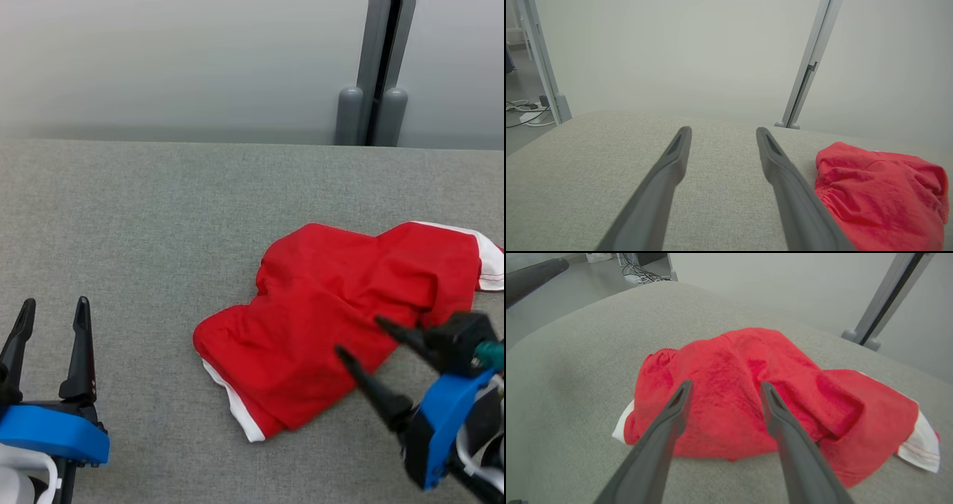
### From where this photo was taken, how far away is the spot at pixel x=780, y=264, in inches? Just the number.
22.3

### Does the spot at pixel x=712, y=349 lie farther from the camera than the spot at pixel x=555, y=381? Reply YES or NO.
NO

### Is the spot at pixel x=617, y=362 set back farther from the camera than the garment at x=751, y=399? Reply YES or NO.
YES

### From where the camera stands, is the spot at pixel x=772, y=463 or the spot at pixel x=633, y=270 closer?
spot at pixel x=772, y=463

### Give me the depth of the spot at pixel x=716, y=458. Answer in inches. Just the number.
6.8

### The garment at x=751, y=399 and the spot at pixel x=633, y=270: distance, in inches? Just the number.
83.9

